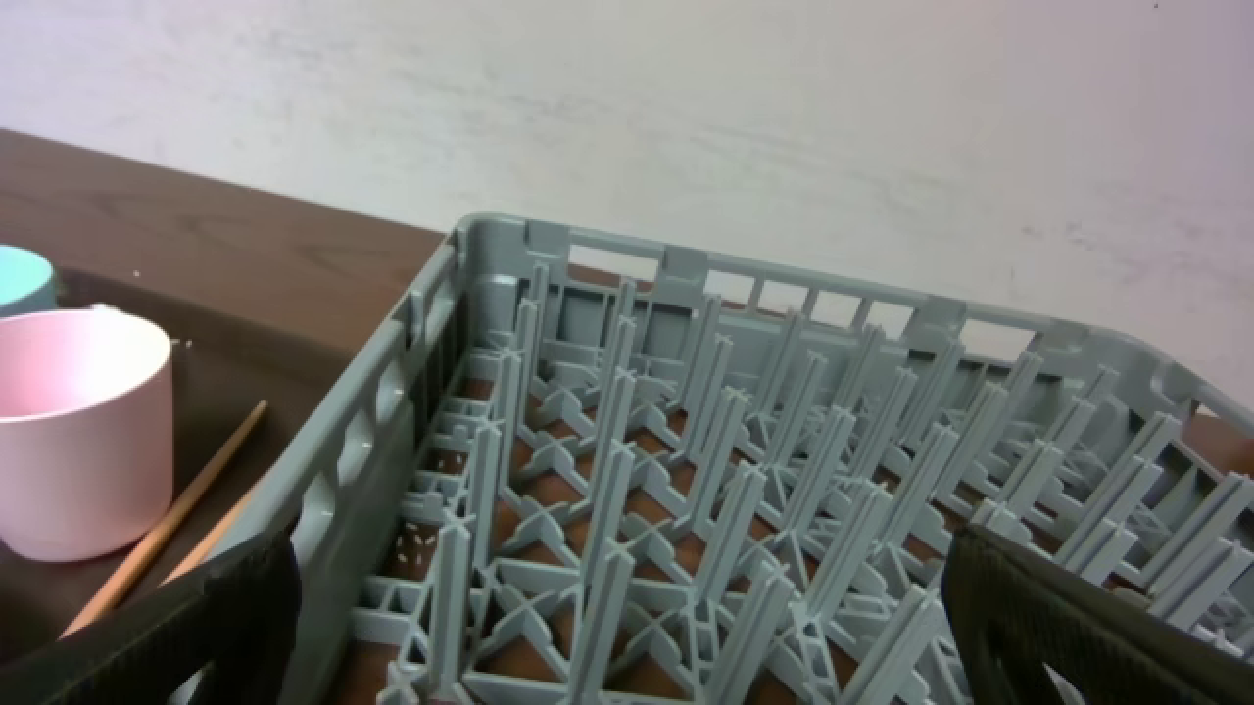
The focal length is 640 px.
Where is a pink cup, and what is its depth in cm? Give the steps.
Location: (85, 359)
Edges: (86, 310), (86, 557)
Span in pixels = 557 − 310 = 247 px
Real span ≈ 10.2 cm
Depth = focal length × real span ÷ span in pixels = 640 × 10.2 ÷ 247 = 26.4 cm
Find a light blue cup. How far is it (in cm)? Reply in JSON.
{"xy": [28, 282], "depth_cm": 27.9}
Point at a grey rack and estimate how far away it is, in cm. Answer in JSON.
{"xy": [624, 472], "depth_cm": 25.0}
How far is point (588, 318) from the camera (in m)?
0.456
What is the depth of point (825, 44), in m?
0.504
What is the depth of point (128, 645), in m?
0.064
